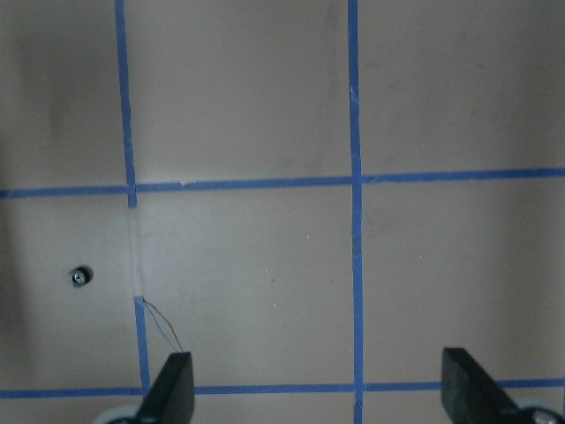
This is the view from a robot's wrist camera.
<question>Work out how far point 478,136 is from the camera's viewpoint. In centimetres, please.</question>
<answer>It's 43.2 centimetres away.</answer>
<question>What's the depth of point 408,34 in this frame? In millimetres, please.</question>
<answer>It's 422 millimetres away.</answer>
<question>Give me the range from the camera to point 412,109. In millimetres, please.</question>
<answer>Maybe 431 millimetres.</answer>
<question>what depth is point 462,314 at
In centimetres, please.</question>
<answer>45.7 centimetres, roughly.</answer>
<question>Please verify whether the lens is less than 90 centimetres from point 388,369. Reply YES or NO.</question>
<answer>YES</answer>
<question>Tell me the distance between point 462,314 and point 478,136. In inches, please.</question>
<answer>They're about 7.7 inches apart.</answer>
